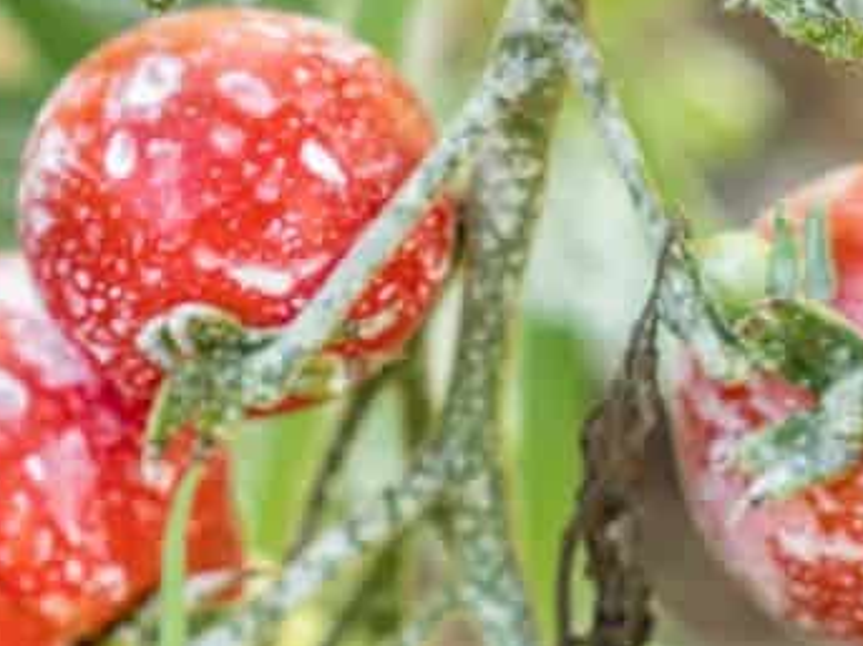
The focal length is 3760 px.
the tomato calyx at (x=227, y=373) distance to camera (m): 0.241
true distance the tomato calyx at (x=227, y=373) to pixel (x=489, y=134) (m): 0.023
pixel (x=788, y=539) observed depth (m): 0.250
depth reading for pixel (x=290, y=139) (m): 0.243
